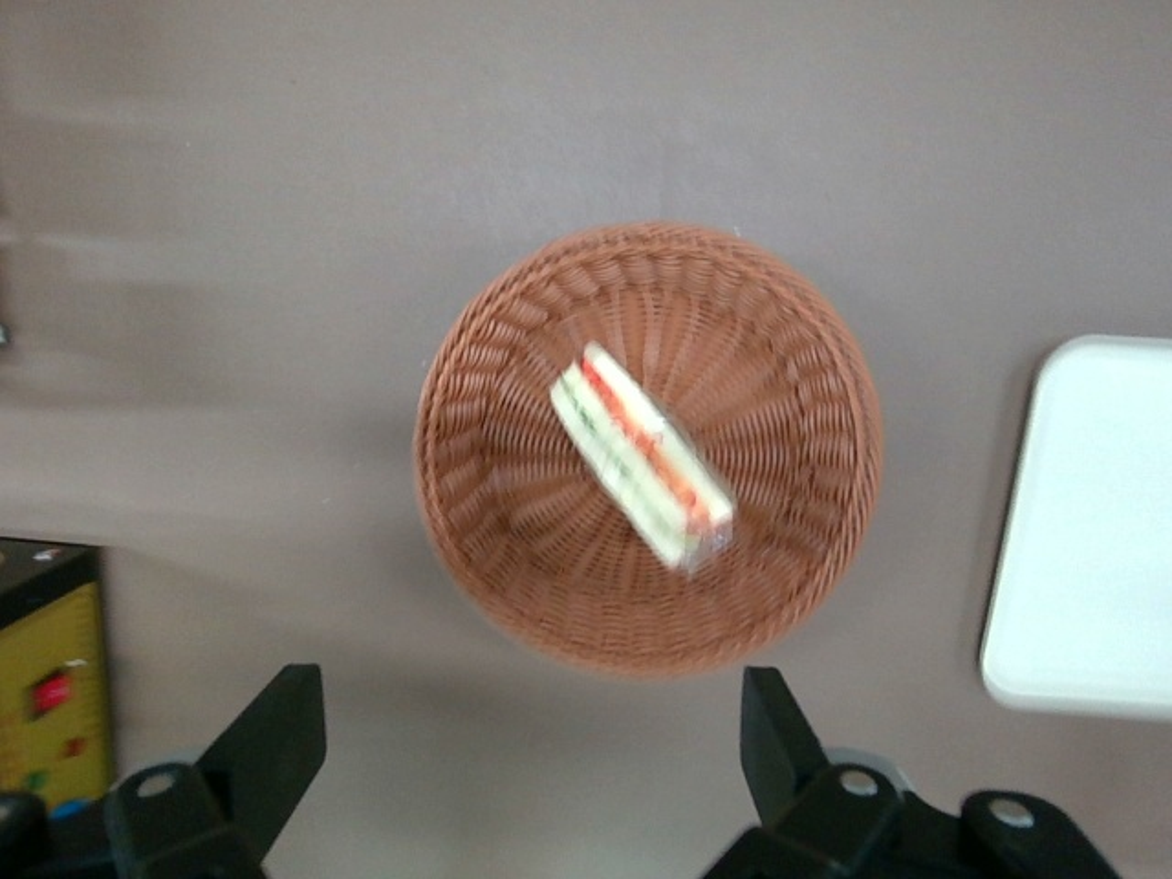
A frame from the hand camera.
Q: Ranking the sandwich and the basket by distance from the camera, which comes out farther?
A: the basket
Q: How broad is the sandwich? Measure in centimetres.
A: about 5.1 centimeters
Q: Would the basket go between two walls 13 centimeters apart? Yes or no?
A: no
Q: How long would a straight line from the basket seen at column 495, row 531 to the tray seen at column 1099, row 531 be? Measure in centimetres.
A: about 42.5 centimeters
